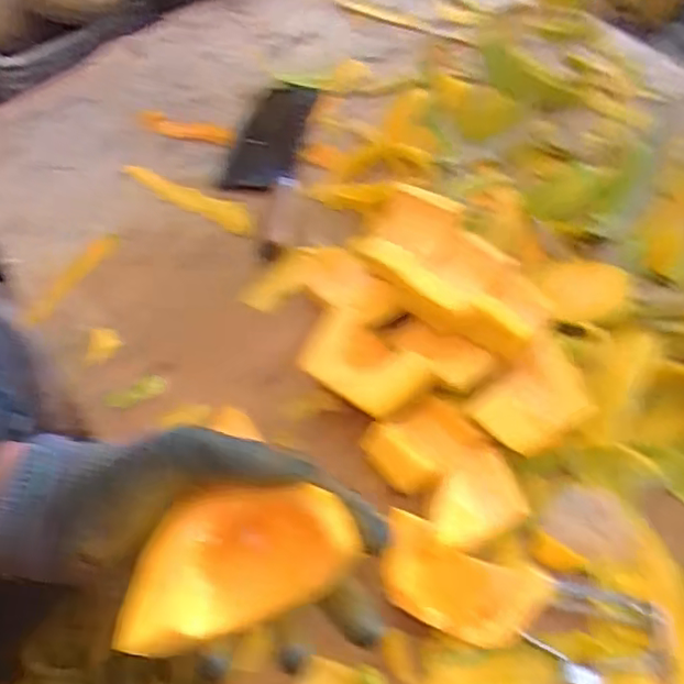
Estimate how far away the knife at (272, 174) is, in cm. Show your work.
Edges: (293, 83), (261, 257)
Physical size parallel to the image plane: about 17.7 cm
Size in the image = sqrt((293 - 261)^2 + (257 - 83)^2) = 177 px
Focal length: about 650 px
Distance = focal length * physical size / size in the image = 650 * 17.7 / 177 = 65.0 cm
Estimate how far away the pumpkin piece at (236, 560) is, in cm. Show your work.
Edges: (112, 642), (361, 536)
Physical size parallel to the image plane: about 12.2 cm
Size in the image = sqrt((361 - 112)^2 + (642 - 536)^2) = 271 px
Distance = focal length * physical size / size in the image = 650 * 12.2 / 271 = 29.3 cm
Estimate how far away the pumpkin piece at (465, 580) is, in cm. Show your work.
Edges: (383, 554), (536, 619)
Physical size parallel to the image plane: about 10.3 cm
Size in the image = sqrt((536 - 383)^2 + (619 - 554)^2) = 166 px
Distance = focal length * physical size / size in the image = 650 * 10.3 / 166 = 40.3 cm
